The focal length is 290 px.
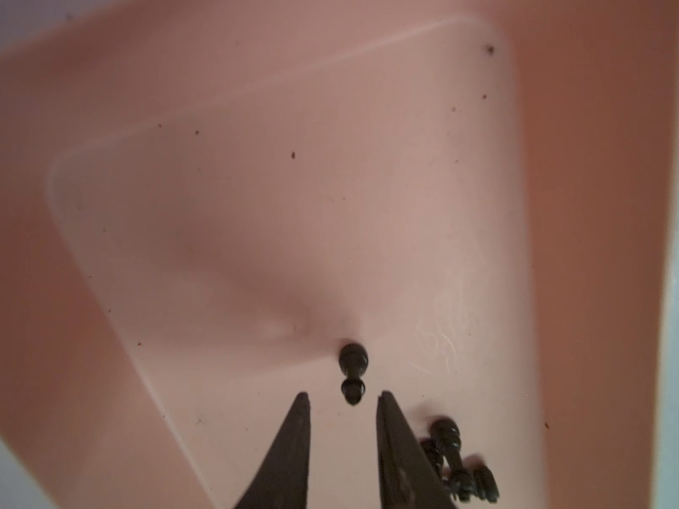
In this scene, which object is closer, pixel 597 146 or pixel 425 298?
pixel 597 146

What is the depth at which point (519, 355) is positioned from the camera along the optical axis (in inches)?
4.58

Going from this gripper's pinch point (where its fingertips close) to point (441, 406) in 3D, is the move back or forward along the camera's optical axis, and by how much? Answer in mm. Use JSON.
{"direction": "forward", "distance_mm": 31}

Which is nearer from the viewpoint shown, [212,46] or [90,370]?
[212,46]

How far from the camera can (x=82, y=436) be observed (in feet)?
0.347

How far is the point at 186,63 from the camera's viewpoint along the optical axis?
3.50 inches

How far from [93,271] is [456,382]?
0.154 meters

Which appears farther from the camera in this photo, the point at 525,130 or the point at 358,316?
the point at 358,316

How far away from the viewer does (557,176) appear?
8.4cm

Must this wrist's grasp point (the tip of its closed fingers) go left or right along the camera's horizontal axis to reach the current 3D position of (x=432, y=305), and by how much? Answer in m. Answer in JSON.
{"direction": "right", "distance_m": 0.037}

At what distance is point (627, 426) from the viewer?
0.086 metres

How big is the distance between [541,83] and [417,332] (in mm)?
87

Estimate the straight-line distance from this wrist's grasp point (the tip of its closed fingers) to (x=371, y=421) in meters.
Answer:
0.044

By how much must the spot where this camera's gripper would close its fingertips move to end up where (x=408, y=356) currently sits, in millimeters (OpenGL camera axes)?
(29, 10, -24)

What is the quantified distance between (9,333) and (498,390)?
0.179 m

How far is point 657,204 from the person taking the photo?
6.2cm

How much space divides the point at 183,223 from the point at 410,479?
10.2cm

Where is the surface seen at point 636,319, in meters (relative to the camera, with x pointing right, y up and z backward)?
(0.078, -0.016, -0.074)

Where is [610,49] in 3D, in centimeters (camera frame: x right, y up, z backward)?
(6.0, 4.2, -6.2)

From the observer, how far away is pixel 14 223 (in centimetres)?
9.7

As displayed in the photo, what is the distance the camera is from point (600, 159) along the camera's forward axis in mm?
71

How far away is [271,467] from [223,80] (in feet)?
0.333

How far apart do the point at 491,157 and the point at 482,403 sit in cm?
9.6

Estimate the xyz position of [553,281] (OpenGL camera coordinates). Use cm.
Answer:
(7.5, -0.9, -9.9)

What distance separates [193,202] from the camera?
10.3 centimetres
